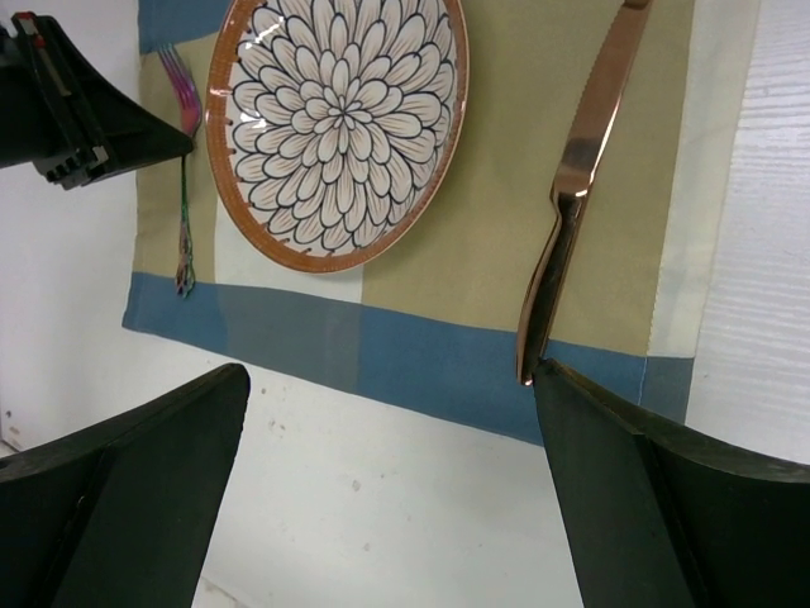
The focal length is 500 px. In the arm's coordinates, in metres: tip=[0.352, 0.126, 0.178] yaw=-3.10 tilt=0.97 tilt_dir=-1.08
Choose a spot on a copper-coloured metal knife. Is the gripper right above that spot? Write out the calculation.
Copper-coloured metal knife: pixel (600, 100)
Going straight down, the gripper lands at: (542, 333)
Error right in the picture ≈ 0.032 m
Error up in the picture ≈ 0.116 m
Picture right, in the arm's axes = (cos(yaw), sin(yaw)) = (cos(-3.10), sin(-3.10)) = (-0.999, -0.042)
Picture up, in the arm's axes = (-sin(yaw), cos(yaw)) = (0.042, -0.999)
Move = error right * picture right + error up * picture up = 0.032 * (-0.999, -0.042) + 0.116 * (0.042, -0.999) = (-0.027, -0.117) m
New position = tip + move = (0.352, 0.126) + (-0.027, -0.117) = (0.325, 0.009) m
Distance to move = sqrt((-0.027)^2 + (-0.117)^2) = 0.120 m
Lined up (within 0.02 m)? 0.120 >= 0.02, so no
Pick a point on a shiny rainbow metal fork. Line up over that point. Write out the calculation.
Shiny rainbow metal fork: pixel (181, 79)
Going straight down, the gripper lands at: (542, 333)
Error right in the picture ≈ -0.295 m
Error up in the picture ≈ 0.201 m
Picture right, in the arm's axes = (cos(yaw), sin(yaw)) = (cos(-3.10), sin(-3.10)) = (-0.999, -0.042)
Picture up, in the arm's axes = (-sin(yaw), cos(yaw)) = (0.042, -0.999)
Move = error right * picture right + error up * picture up = -0.295 * (-0.999, -0.042) + 0.201 * (0.042, -0.999) = (0.303, -0.188) m
New position = tip + move = (0.352, 0.126) + (0.303, -0.188) = (0.655, -0.062) m
Distance to move = sqrt(0.303^2 + (-0.188)^2) = 0.357 m
Lined up already (within 0.02 m)? 0.357 >= 0.02, so no
